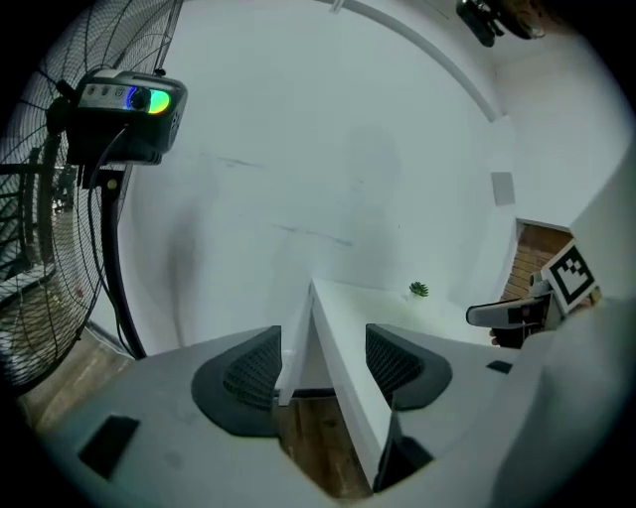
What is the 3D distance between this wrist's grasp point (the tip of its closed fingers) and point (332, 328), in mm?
173

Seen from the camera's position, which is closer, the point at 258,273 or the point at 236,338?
the point at 236,338

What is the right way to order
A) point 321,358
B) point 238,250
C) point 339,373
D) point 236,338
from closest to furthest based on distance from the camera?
point 236,338
point 339,373
point 238,250
point 321,358

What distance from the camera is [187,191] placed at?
328mm

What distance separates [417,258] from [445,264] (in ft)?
0.731

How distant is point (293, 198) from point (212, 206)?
9.22 inches

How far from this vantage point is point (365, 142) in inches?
15.65

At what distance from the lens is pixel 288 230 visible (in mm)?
421

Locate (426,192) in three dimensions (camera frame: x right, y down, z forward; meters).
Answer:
(0.416, -0.241, 0.489)

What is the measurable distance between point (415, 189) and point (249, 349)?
63.6 cm

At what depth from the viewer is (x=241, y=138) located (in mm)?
326

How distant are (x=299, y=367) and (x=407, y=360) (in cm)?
66.1

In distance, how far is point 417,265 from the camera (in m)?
0.562

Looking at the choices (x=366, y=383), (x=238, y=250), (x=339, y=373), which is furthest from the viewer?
(x=238, y=250)

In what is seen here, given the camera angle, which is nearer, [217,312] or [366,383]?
[366,383]

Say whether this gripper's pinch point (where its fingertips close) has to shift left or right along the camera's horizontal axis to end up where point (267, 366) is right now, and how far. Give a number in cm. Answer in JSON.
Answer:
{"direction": "left", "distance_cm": 4.0}

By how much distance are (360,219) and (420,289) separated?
1.067 feet

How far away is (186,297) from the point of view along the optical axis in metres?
0.399

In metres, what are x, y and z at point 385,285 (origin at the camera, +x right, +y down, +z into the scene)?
(0.251, 0.120, 0.546)

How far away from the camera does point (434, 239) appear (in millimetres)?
551

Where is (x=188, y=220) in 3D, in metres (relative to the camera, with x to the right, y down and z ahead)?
(-0.385, -0.098, 0.349)

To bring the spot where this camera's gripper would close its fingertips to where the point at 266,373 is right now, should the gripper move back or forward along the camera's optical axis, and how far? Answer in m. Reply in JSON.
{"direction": "back", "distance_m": 0.034}

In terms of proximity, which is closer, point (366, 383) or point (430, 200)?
point (366, 383)

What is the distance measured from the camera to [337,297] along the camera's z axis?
1.290ft

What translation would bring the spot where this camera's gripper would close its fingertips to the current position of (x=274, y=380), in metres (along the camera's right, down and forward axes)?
(-0.040, 0.036, -0.025)

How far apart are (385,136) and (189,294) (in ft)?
2.770

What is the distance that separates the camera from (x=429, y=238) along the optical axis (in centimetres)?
54.4
